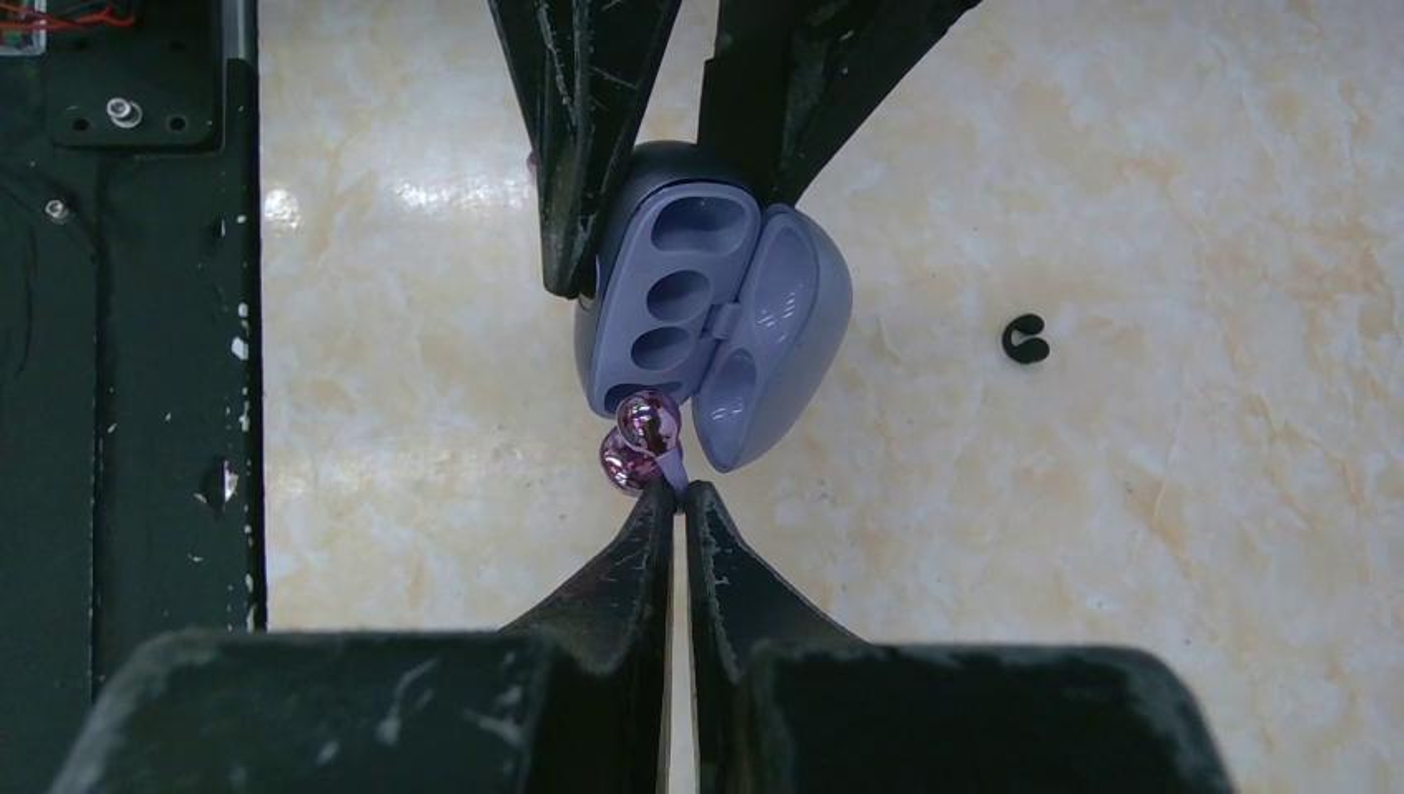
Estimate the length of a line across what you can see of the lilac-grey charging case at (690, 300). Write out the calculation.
True size: about 4.8 cm
Opposite edges: (600, 258), (829, 366)
Size in pixels = sqrt((829 - 600)^2 + (366 - 258)^2) = 253 px
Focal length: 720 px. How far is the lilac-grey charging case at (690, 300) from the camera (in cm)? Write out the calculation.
Distance from the camera = focal length * true size / size in pixels = 720 * 4.8 / 253 = 13.7 cm
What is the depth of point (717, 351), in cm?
15.5
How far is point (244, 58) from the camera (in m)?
0.351
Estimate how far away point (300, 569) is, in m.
0.323
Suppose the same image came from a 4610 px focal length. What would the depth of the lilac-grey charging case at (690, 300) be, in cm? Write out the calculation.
Distance from the camera = focal length * true size / size in pixels = 4610 * 4.8 / 253 = 87.5 cm
